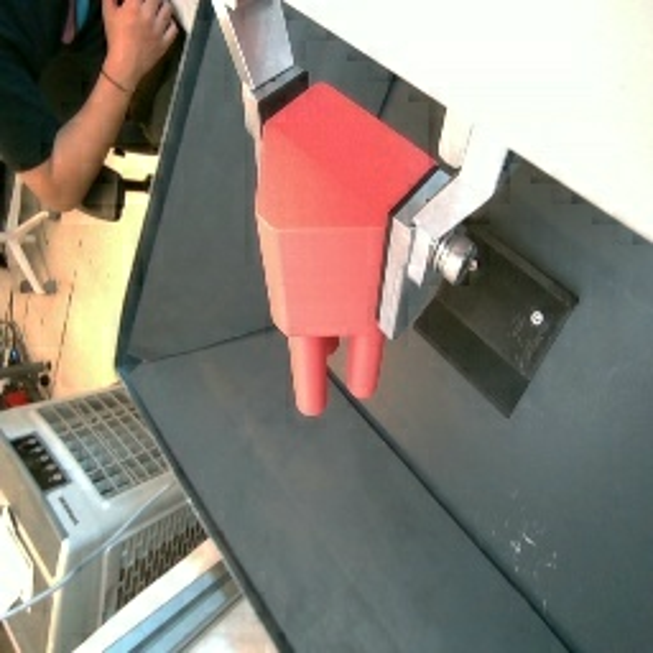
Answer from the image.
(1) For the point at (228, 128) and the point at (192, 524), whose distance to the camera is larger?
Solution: the point at (192, 524)
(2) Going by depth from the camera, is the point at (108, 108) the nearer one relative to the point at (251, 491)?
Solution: no
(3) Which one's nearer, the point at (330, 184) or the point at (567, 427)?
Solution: the point at (330, 184)
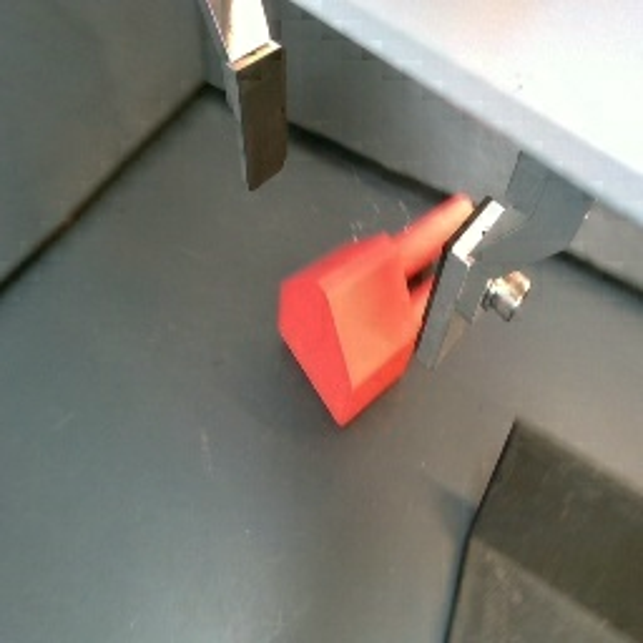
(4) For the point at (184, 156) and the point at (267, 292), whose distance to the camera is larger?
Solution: the point at (184, 156)
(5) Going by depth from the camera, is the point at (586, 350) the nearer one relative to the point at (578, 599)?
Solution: no
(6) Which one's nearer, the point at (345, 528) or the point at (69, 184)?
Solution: the point at (345, 528)
